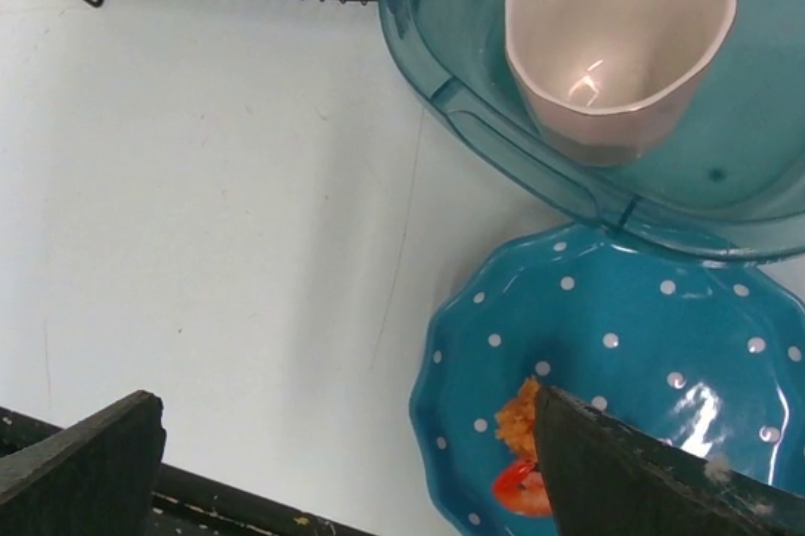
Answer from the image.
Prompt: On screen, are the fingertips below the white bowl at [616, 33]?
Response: yes

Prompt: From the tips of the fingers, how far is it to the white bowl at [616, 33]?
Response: 26 centimetres

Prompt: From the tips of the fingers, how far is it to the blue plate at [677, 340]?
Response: 23 centimetres

